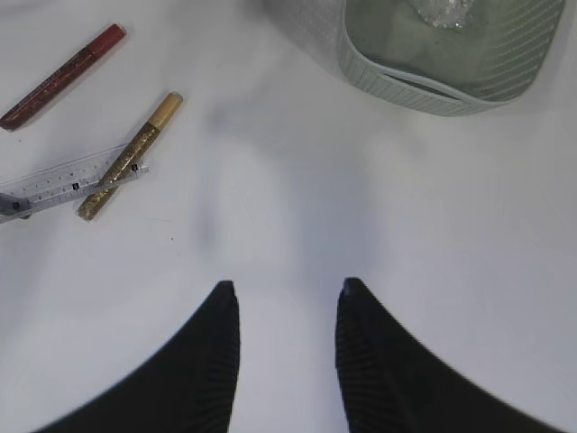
Prompt: Which direction and how far sideways to align the fingertips with the basket @ column 432, row 85? Give it in mm.
Response: right 106

Prompt: tcp to the red pen @ column 64, row 78 along the approach axis, how far
Give it in mm.
Response: 296

Prompt: Advance the TCP 200 mm along its approach direction: would it remain short of the gold pen @ column 131, row 153?
Response: Yes.

Prompt: How far past the fingertips, in the pointing direction, is the basket @ column 432, row 85? Give it in mm.
Response: 211

Prompt: Which direction, left or right, aligns the end effector with the red pen @ column 64, row 78?
Response: left

Prompt: Up or down in my own frame, to aim at the basket @ column 432, row 85?
Response: up

Prompt: How far across, left or right, is the gold pen @ column 131, row 153 from the jaws? Give it in mm.
Response: left 126

